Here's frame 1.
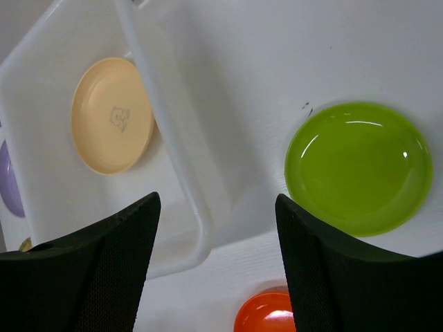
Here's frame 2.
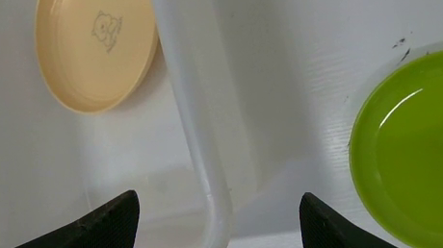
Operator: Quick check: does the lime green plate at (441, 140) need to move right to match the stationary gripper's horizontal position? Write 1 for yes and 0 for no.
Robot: 0
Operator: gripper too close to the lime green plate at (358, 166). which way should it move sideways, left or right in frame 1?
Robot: left
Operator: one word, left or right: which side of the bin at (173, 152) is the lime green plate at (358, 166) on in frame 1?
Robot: right
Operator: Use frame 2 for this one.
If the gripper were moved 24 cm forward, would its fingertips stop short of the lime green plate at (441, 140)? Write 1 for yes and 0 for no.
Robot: 0
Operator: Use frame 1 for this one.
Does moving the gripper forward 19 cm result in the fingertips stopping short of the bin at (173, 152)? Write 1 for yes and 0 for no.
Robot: 0
